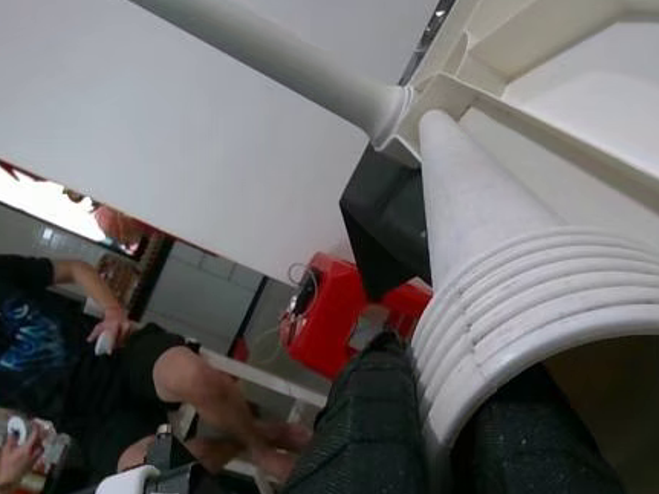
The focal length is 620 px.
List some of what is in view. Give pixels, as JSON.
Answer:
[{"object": "seated person", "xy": [23, 364]}]

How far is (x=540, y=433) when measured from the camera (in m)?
0.060

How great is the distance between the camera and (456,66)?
0.411 meters

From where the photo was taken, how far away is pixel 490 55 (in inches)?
14.43

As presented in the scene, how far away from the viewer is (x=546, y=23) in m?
0.314

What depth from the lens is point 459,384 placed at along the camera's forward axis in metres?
0.066

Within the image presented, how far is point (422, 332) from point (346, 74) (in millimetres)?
384

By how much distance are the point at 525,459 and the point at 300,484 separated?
24 mm

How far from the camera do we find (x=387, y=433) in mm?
63

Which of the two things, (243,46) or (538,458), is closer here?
(538,458)

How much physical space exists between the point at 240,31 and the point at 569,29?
226mm

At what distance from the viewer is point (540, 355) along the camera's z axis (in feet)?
0.201

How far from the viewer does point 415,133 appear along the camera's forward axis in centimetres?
43.7

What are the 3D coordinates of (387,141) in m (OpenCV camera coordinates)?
(0.043, -0.077, 0.451)

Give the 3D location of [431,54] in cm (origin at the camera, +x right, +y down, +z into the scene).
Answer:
(7.5, -13.9, 44.6)

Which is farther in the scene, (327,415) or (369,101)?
(369,101)
